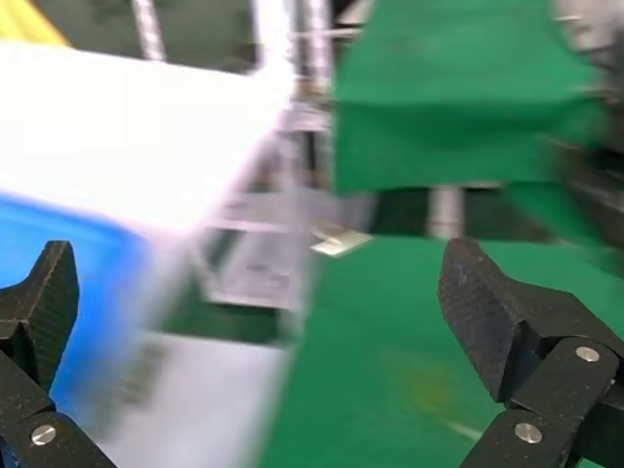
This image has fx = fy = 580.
- I'm trying to figure out if the surface at (366, 272) or the surface at (492, 95) is closer to the camera. Which?
= surface at (366, 272)
- Is it the surface at (385, 103) or the surface at (257, 454) that's closer to the camera?
= surface at (257, 454)
- Give me the difference in range between the surface at (598, 313) and the surface at (351, 455), the first being farther. (in meters) Digits only.
= 0.134
- For the log: distance between the surface at (385, 103) and the surface at (492, 95), in meters? Digits only.
= 0.219
- The surface at (351, 455) to the surface at (598, 313), how far, in meters? Digits only.
= 0.332
